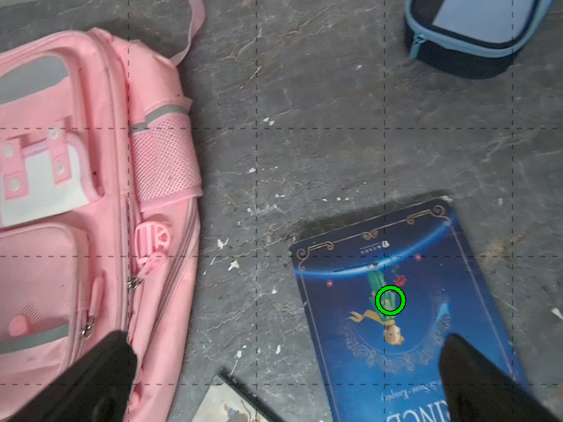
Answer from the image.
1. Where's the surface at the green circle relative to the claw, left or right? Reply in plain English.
Right, no doubt.
